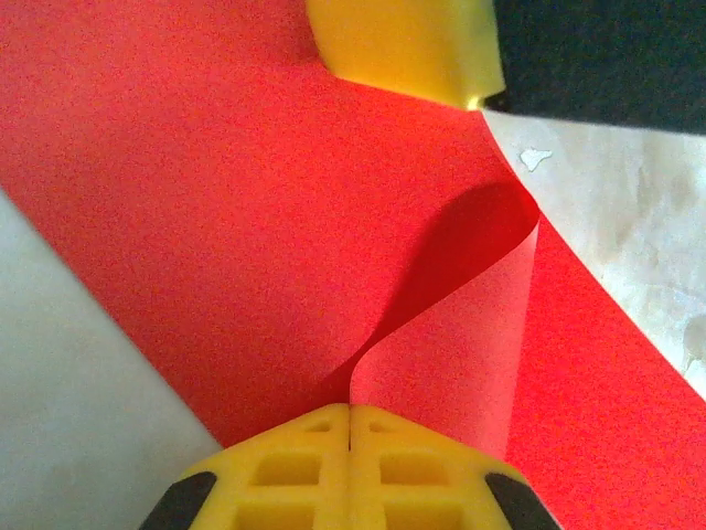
| the sheet near (221,221)/point (566,490) closer to camera | sheet near (221,221) |
| point (477,407) observed depth (metres) | 0.120 |
| point (207,99) camera depth (metres) | 0.075 |
| point (142,161) z-depth (metres) | 0.070 |
| point (297,462) camera distance (metres) | 0.072 |
| point (609,232) depth estimate (metres) | 0.161 |
| point (337,265) distance to camera (metres) | 0.093 |
